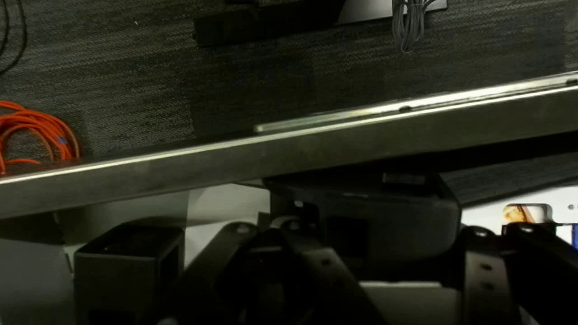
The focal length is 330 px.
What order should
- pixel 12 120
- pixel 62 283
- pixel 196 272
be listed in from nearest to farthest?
pixel 196 272, pixel 62 283, pixel 12 120

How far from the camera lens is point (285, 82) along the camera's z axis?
868 mm

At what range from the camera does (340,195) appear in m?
0.125

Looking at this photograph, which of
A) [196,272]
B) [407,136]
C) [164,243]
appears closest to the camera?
[196,272]

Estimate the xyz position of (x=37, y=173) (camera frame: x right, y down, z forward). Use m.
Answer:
(-0.101, 0.004, 0.133)

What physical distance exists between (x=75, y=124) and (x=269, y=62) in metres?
0.566

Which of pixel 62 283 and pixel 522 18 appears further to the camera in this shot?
pixel 522 18

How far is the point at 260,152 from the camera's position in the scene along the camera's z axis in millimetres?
126

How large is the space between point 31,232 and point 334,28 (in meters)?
0.789

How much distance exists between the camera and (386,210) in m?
0.124

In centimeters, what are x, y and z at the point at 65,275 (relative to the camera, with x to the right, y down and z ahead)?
(-14.7, 7.3, 21.7)

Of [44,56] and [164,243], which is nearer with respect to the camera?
[164,243]

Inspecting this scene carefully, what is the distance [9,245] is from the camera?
18.3 centimetres

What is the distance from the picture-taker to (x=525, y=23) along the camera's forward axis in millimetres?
820

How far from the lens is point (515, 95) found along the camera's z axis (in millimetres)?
124

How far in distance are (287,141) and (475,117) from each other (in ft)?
0.232

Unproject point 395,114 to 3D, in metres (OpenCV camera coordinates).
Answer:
(0.040, -0.019, 0.125)

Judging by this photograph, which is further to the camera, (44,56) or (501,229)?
(44,56)

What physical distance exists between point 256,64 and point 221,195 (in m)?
0.717

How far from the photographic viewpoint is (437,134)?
0.126 meters

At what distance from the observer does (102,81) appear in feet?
2.930

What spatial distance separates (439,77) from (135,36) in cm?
79.1

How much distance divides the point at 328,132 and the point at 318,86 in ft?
2.521
